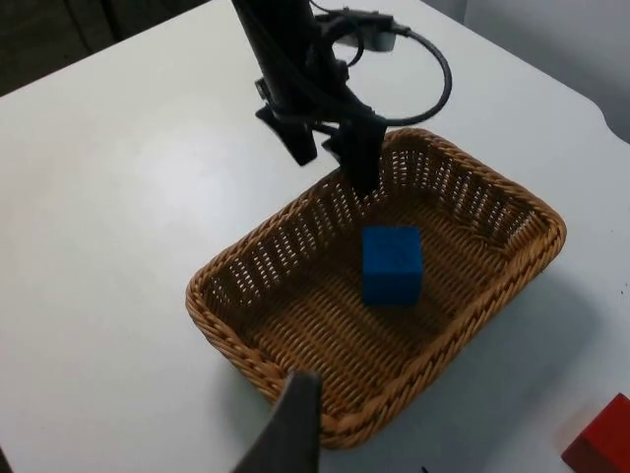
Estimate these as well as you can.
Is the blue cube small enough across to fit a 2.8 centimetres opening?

no

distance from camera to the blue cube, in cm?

51 centimetres

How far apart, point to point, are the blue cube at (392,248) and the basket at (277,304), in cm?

12 centimetres

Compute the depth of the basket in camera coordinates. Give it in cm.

55 centimetres

